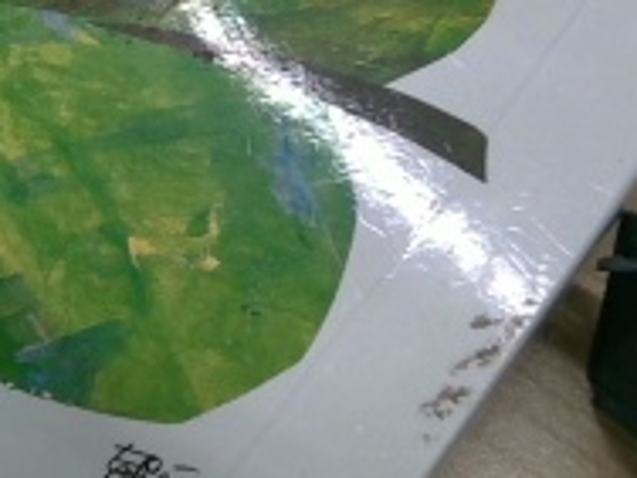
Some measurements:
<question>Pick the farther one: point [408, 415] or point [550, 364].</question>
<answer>Point [550, 364].</answer>
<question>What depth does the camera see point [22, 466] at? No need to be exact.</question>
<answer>About 7 cm.</answer>
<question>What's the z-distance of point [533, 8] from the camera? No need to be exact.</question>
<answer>About 9 cm.</answer>
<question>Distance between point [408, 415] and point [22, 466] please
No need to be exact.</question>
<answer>About 4 cm.</answer>
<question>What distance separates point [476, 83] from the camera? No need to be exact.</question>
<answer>About 8 cm.</answer>
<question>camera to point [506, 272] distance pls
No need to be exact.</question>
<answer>About 8 cm.</answer>
